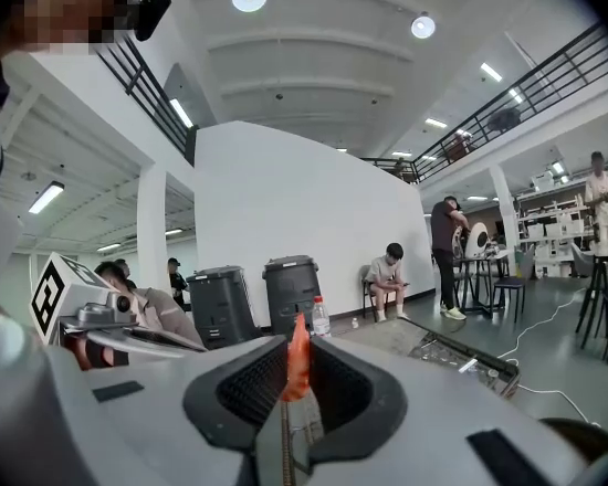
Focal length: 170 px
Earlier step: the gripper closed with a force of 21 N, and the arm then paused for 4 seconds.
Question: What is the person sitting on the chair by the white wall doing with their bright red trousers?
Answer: They're wearing shorts, not red trousers.

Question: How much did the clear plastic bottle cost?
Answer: Can't tell from the photo.

Question: Say the depth of pixel [402, 352]. In meters, please.
Answer: 0.47

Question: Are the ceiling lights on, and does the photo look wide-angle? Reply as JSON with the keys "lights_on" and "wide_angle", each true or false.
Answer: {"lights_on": true, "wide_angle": true}

Question: Which lies at the greater depth: the spot @ [296, 361] or pixel [423, 236]?
Answer: pixel [423, 236]

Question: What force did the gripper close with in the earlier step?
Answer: 21 N

